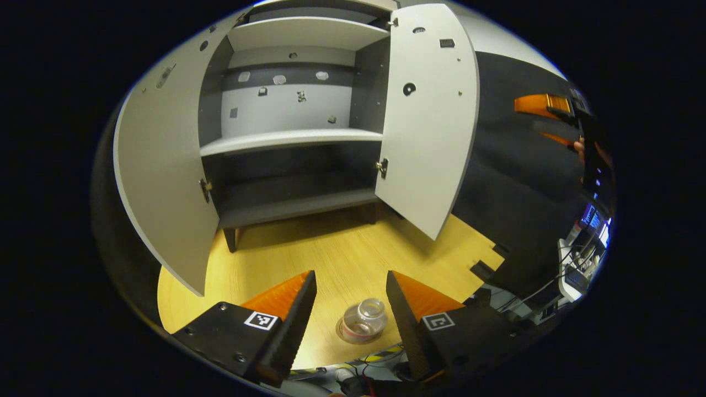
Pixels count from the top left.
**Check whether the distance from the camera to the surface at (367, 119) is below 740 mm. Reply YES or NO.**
YES.

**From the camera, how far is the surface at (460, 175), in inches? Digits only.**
9.3

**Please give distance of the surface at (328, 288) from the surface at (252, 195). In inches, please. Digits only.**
13.1

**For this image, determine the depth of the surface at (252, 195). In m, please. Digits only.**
0.429

